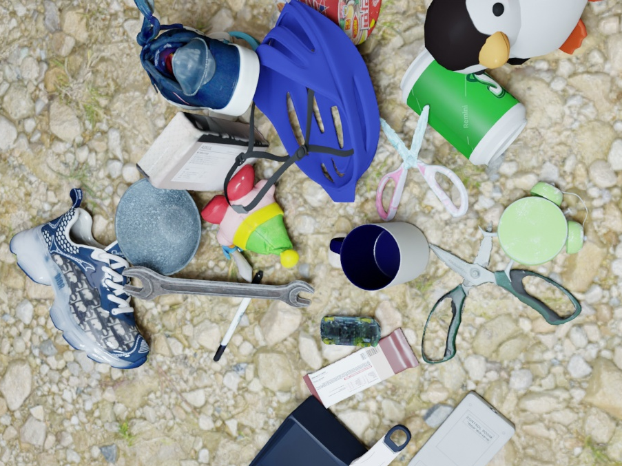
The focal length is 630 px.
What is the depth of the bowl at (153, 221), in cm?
88.7
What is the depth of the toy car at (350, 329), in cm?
83.8
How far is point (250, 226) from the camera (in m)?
0.79
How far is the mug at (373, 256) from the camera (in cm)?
78.1
